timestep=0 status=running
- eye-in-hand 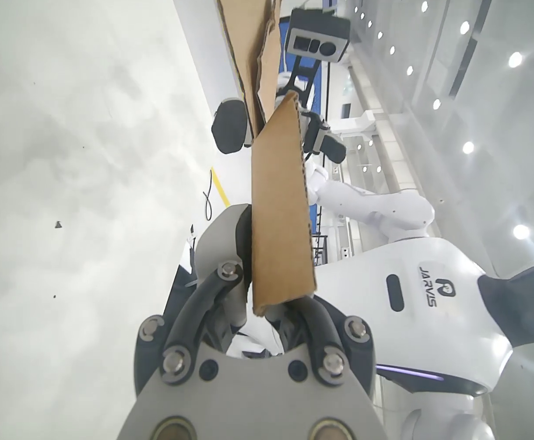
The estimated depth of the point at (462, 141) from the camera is 387 centimetres.
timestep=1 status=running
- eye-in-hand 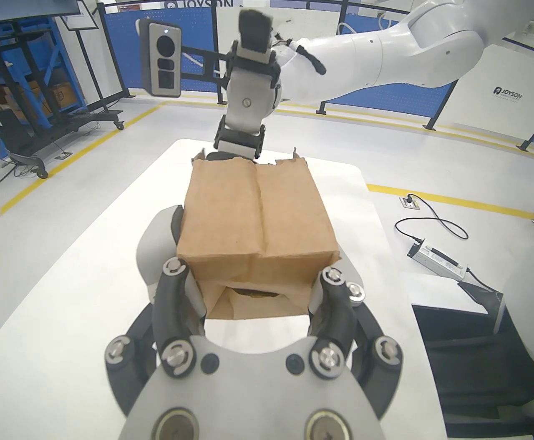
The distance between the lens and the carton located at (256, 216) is 10 centimetres.
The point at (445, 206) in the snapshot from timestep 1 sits 142 centimetres from the camera.
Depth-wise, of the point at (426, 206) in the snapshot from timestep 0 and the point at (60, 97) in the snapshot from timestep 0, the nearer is the point at (60, 97) in the snapshot from timestep 0.
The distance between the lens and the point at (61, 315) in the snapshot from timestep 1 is 26 centimetres.
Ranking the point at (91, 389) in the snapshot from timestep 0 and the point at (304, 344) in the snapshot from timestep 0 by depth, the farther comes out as the point at (91, 389) in the snapshot from timestep 0.
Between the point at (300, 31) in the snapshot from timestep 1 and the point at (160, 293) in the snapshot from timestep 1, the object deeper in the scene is the point at (300, 31) in the snapshot from timestep 1.
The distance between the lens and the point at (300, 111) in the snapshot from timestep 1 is 274 centimetres.
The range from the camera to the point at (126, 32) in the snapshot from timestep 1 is 239 centimetres.
